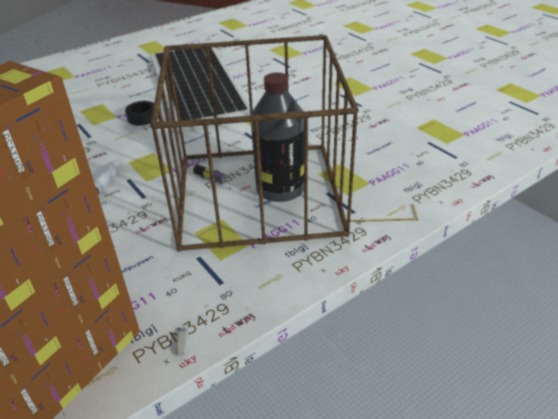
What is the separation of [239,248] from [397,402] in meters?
1.00

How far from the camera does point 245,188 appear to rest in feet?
2.44

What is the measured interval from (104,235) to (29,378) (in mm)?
131

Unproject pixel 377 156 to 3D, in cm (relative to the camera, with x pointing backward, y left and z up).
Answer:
(-79.6, -14.6, 7.8)

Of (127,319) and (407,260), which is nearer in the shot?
(127,319)

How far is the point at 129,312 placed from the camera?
0.53 metres

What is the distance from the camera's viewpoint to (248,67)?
0.72 metres

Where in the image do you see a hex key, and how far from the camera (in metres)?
[389, 219], 0.681 metres

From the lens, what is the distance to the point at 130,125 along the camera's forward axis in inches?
35.04

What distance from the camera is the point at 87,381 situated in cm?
51.2

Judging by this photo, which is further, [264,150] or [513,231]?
[513,231]

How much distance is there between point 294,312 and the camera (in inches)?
22.56

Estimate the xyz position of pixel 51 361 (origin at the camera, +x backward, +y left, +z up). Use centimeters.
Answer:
(-46.1, 19.5, -13.0)

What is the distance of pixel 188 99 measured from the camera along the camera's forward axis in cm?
91.8

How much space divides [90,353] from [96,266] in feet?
0.30

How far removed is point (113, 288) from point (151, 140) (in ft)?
1.30

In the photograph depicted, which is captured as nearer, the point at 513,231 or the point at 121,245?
the point at 121,245

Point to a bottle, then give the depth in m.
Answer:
(279, 142), 0.661 m

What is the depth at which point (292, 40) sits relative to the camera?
2.301 feet
